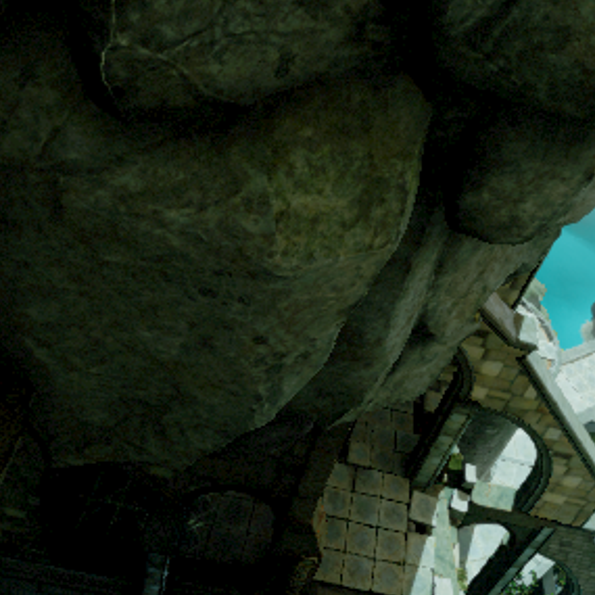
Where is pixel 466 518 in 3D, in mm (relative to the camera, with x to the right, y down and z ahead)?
(5898, 7308, 23819)

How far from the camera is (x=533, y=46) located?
3.73 m

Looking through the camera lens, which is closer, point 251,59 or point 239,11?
point 239,11

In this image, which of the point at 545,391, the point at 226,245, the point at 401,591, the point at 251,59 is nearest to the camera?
the point at 251,59

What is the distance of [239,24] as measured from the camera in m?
3.50

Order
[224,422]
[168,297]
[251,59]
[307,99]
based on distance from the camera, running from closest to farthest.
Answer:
[251,59], [307,99], [168,297], [224,422]

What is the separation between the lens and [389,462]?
22.8 meters

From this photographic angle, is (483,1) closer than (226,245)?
Yes

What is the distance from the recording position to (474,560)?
30.0 metres

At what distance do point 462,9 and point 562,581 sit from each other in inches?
1410

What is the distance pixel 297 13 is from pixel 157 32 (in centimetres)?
79

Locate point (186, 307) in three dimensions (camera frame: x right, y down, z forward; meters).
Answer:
(-0.81, 0.03, 5.46)

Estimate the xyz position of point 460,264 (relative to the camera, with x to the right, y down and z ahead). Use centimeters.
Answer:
(196, -42, 786)

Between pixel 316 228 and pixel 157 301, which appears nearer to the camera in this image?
pixel 316 228

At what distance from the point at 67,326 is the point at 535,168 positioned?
396 centimetres

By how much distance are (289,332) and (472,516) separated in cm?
2022

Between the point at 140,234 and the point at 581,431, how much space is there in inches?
733

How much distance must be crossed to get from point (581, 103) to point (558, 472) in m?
19.3

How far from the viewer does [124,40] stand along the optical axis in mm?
3321

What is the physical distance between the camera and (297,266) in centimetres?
475

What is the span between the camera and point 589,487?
21.2 metres

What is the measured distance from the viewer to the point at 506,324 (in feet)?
55.2

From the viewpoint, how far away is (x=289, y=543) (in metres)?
17.3
